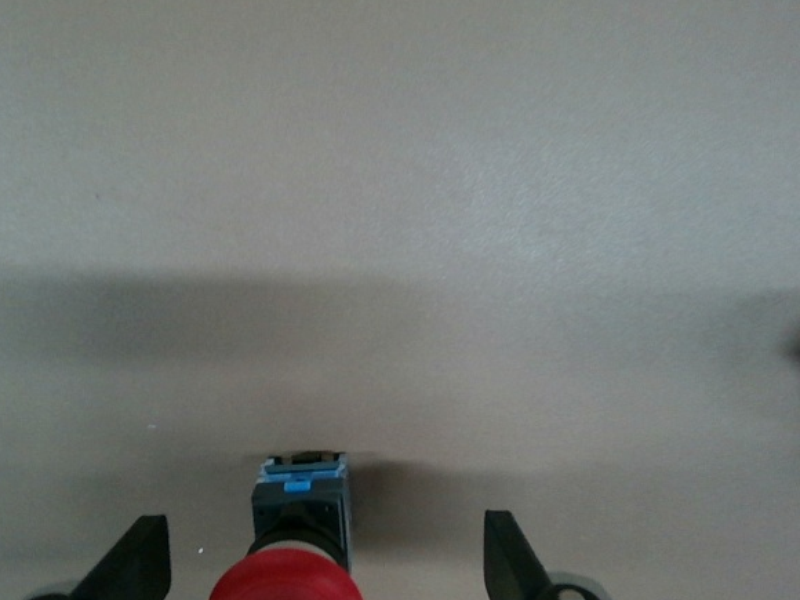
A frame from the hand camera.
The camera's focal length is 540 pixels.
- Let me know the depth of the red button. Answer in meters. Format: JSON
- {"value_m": 0.125}
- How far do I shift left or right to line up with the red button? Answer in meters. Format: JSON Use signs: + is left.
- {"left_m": 0.008}
